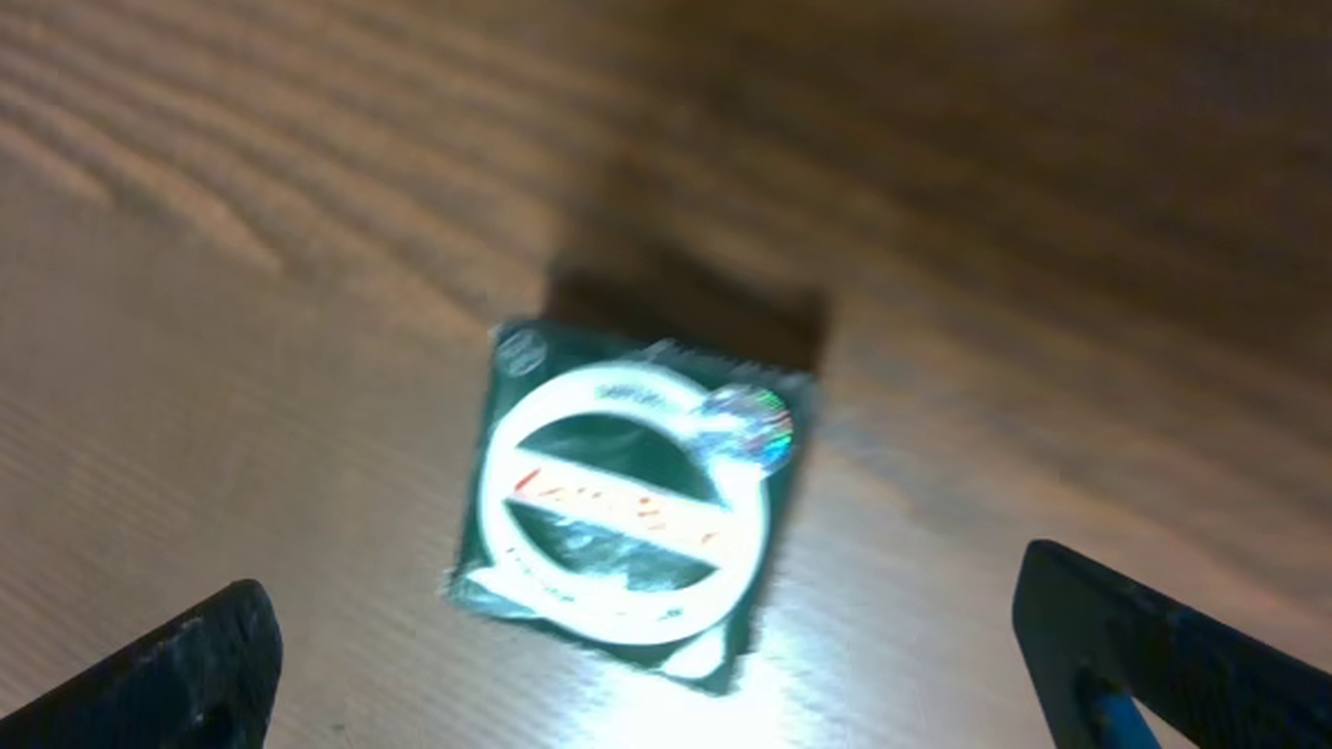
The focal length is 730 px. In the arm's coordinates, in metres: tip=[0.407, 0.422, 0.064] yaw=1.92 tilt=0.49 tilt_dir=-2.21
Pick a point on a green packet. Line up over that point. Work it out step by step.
Green packet: at (642, 434)
Spot straight below the gripper: (690, 539)
Error right in the picture ≈ -0.009 m
Error up in the picture ≈ 0.019 m
Picture right, in the arm's axes = (cos(yaw), sin(yaw)) = (cos(1.92), sin(1.92)) = (-0.342, 0.940)
Picture up, in the arm's axes = (-sin(yaw), cos(yaw)) = (-0.940, -0.342)
Move = error right · picture right + error up · picture up = -0.009 · (-0.342, 0.940) + 0.019 · (-0.940, -0.342) = (-0.015, -0.015) m
Goal = tip + move = (0.407, 0.422) + (-0.015, -0.015) = (0.392, 0.407) m
Length of the move = √((-0.015)² + (-0.015)²) = 0.021 m
Already lined up (within 0.02 m)? 0.021 ≥ 0.02, so no
